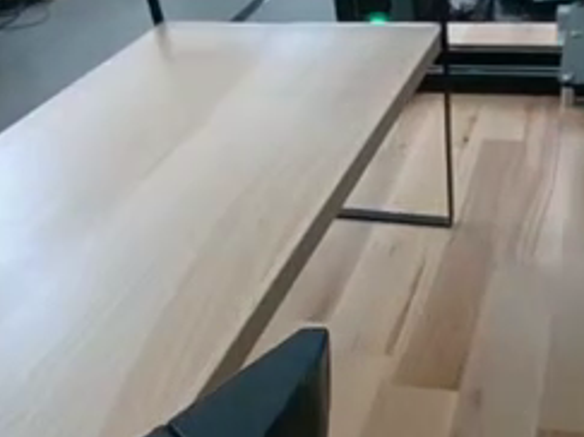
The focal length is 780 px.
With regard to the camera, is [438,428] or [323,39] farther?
[323,39]

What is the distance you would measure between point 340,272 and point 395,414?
0.454 feet

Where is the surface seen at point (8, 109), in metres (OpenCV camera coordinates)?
(-1.065, -0.416, 3.180)

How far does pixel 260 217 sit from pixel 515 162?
0.34 meters

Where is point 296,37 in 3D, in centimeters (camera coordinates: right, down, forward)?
(0.5, -11.7, 51.0)

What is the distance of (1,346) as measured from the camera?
0.29 meters

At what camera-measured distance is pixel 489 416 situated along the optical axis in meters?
0.41

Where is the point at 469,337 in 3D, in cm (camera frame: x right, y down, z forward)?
(10.8, 7.2, 46.0)

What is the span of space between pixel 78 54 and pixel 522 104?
3.14 m

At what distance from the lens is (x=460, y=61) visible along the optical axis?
76.7 cm

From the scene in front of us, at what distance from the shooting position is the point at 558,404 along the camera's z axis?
15.86 inches

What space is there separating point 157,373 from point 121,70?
28.2 cm

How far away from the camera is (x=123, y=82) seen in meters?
0.49

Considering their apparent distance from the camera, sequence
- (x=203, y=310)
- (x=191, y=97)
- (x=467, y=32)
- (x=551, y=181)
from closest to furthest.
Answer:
1. (x=203, y=310)
2. (x=191, y=97)
3. (x=551, y=181)
4. (x=467, y=32)

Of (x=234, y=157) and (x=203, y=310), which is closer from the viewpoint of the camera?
(x=203, y=310)

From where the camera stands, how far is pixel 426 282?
1.673ft

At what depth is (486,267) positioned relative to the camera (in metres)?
0.51

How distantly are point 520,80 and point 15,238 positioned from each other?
514 mm

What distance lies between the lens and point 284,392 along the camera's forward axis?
0.08m

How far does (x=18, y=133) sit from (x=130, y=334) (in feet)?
0.67

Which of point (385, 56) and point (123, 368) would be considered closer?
point (123, 368)

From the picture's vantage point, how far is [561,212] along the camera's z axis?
54.8cm

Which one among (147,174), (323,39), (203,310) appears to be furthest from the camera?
(323,39)
